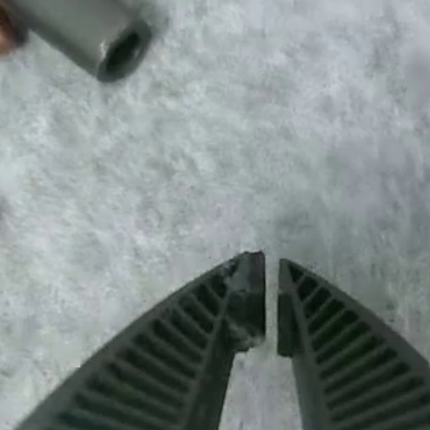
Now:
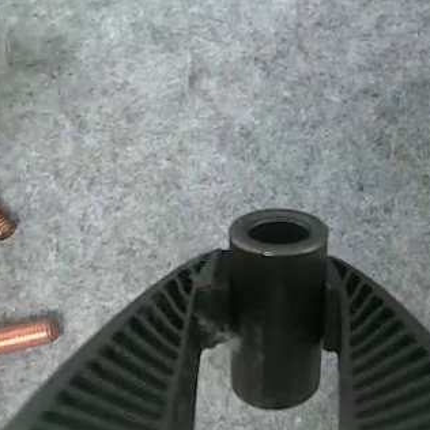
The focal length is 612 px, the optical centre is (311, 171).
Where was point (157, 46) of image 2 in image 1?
out of view
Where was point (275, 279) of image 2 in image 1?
moved
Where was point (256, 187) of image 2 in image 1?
[397, 156]
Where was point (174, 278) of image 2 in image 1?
on the gripper
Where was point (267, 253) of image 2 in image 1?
moved
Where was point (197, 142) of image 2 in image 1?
[335, 46]
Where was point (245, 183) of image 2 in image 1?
[383, 142]
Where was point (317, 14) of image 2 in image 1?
out of view
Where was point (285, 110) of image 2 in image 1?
out of view
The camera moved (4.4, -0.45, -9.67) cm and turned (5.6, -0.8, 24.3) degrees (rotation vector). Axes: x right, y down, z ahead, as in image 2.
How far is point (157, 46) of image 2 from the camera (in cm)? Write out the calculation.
Match in image 1: out of view, so can't triangulate
Estimated depth: about 26.1 cm
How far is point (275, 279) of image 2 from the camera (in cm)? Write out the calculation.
Match in image 1: it moved, so can't triangulate
Estimated depth: about 11.7 cm
